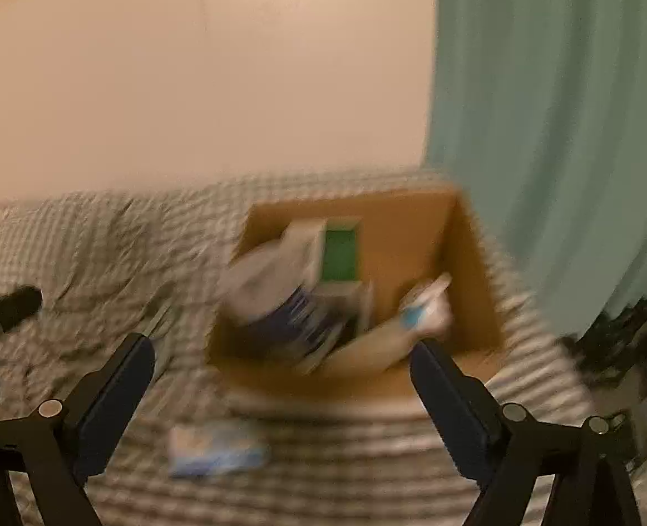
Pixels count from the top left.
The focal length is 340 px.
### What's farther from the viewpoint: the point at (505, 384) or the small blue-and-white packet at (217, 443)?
The point at (505, 384) lies farther out.

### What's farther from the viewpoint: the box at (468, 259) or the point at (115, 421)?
The box at (468, 259) lies farther out.

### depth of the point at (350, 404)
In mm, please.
248 millimetres.

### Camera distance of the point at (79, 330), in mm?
Around 375 millimetres.

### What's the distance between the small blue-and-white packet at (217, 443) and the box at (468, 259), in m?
Around 0.266 metres, point to point.

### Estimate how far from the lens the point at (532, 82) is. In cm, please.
Depth: 52.2 centimetres.

